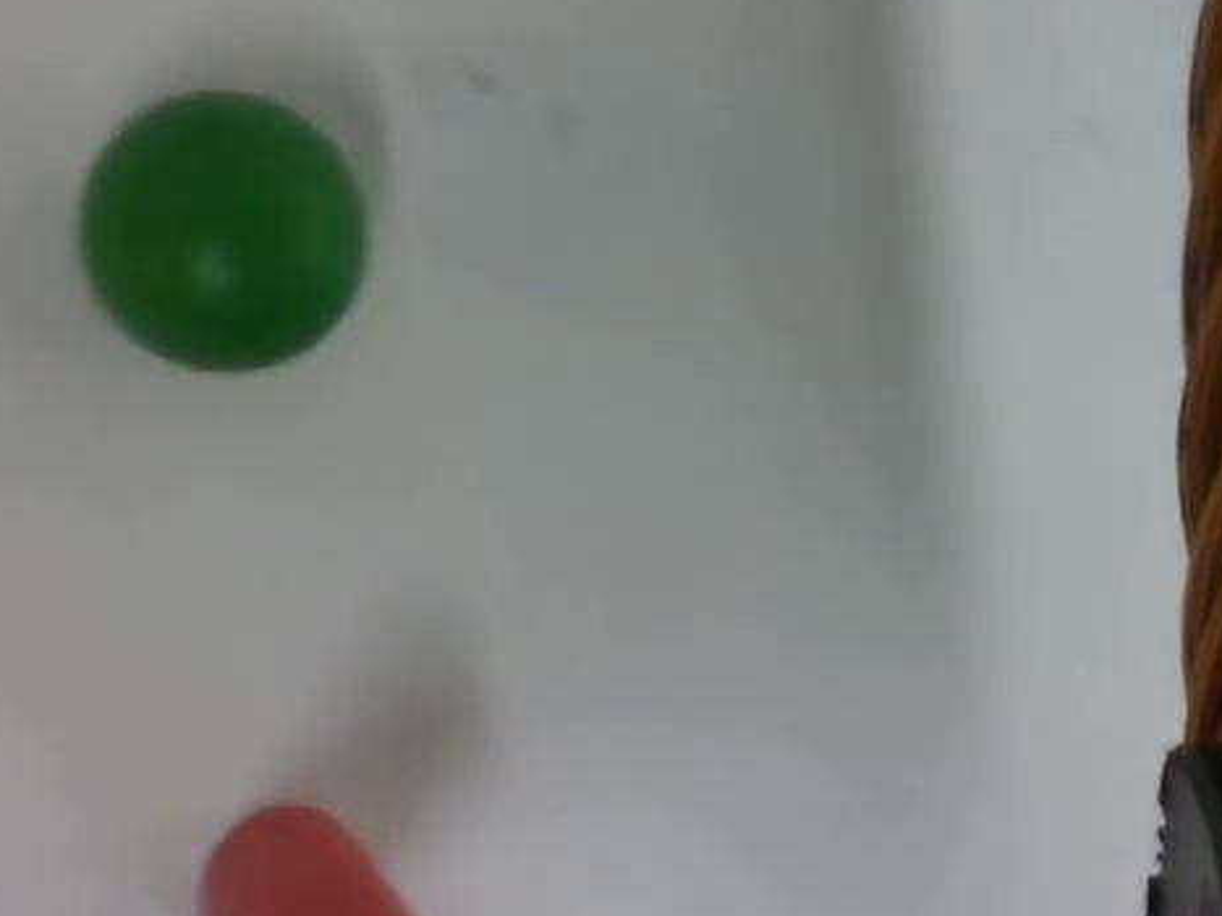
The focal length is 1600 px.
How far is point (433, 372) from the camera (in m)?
0.30
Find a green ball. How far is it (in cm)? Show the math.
Position in the image: (218, 234)
Endpoints: (79, 230), (367, 230)
Size in the image = 367 − 79 = 288 px
Physical size ≈ 4.4 cm
Depth = focal length × physical size / size in the image = 1600 × 4.4 / 288 = 24.4 cm
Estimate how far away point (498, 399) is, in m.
0.31
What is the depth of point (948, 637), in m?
0.36
